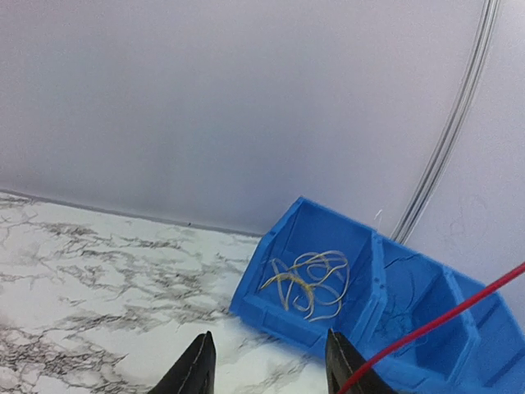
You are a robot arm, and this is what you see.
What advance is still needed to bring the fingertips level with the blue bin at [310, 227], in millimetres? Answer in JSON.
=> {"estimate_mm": 364}
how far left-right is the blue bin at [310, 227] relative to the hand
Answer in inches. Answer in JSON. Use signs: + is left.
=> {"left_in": -2.9}
